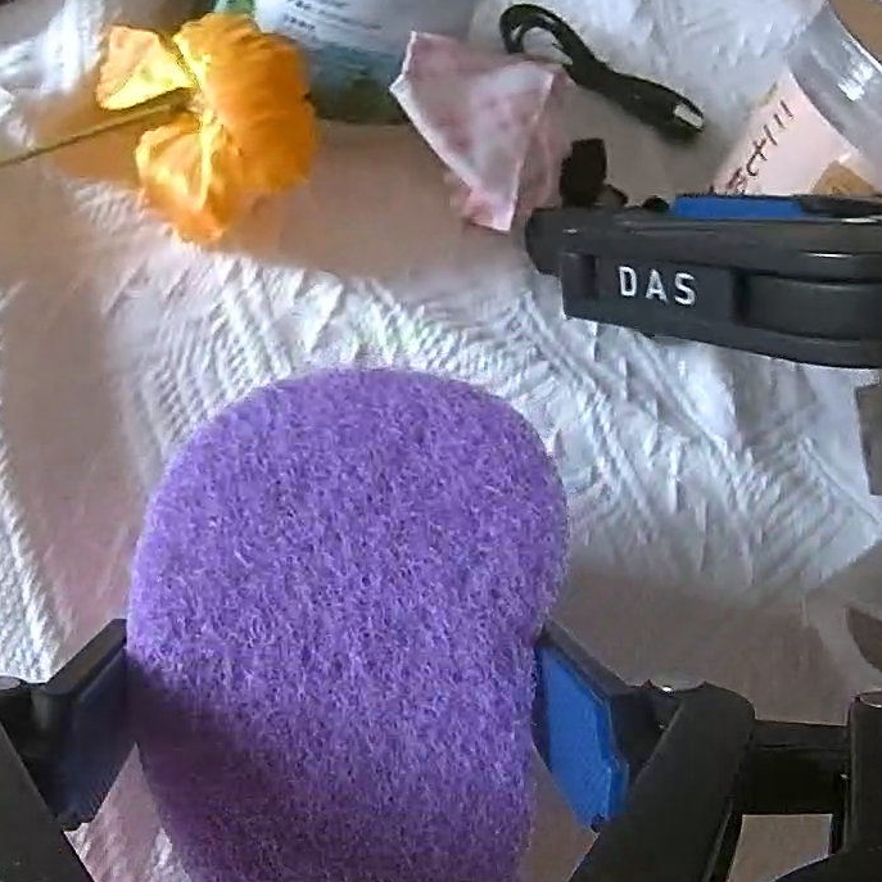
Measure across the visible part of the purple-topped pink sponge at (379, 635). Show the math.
Physical size ≈ 5.6 cm
Endpoints: (127, 629), (533, 639)
Apparent size = √((533 - 127)² + (639 - 629)²) = 406 px
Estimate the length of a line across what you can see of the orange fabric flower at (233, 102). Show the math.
Physical size ≈ 4.6 cm
Endpoints: (136, 148), (305, 68)
Apparent size = √((305 - 136)² + (148 - 68)²) = 187 px
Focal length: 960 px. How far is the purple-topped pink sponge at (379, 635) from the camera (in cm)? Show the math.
Depth = focal length · physical size / apparent size = 960 · 5.6 / 406 = 13.2 cm
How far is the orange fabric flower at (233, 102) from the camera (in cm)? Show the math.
Depth = focal length · physical size / apparent size = 960 · 4.6 / 187 = 23.6 cm
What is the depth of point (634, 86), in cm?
34.4
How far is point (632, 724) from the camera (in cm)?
9.8
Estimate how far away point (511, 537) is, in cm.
13.3
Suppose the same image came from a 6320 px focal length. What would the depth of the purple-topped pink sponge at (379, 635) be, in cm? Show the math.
Depth = focal length · physical size / apparent size = 6320 · 5.6 / 406 = 87.2 cm
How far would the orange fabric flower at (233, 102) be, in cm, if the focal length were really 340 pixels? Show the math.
Depth = focal length · physical size / apparent size = 340 · 4.6 / 187 = 8.4 cm
